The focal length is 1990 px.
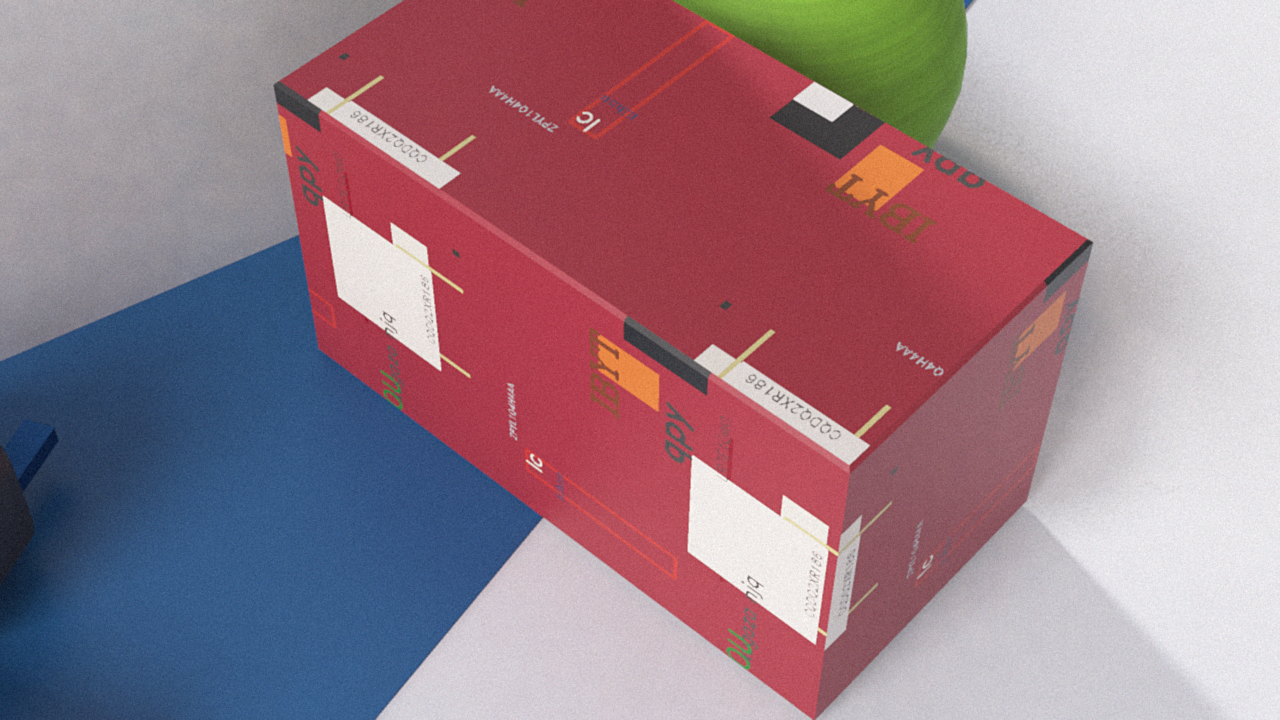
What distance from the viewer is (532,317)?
1.099ft

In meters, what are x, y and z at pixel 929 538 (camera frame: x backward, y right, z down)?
(-0.344, 0.050, 0.031)

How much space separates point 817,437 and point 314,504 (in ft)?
0.40

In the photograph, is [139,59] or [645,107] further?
[139,59]

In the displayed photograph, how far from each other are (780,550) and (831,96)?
8.2 cm

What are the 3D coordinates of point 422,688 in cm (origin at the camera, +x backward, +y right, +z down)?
(-35.4, -3.9, 5.8)

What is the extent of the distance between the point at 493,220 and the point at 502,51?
4.2 centimetres

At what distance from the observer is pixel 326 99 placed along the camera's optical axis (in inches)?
13.68

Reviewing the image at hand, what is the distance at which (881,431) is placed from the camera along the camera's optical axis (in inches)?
11.80

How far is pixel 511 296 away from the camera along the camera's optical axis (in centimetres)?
33.6

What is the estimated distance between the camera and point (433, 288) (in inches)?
13.93

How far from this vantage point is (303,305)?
413mm

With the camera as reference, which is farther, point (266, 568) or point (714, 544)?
point (266, 568)

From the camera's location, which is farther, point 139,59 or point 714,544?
point 139,59

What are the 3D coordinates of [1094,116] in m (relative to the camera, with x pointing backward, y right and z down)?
(-0.455, 0.104, -0.056)

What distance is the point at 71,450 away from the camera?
0.39 meters

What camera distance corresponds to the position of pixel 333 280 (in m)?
0.38

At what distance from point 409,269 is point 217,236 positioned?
7.5cm

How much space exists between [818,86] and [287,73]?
11.1 centimetres

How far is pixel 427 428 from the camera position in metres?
0.39

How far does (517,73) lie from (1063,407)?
13.0cm
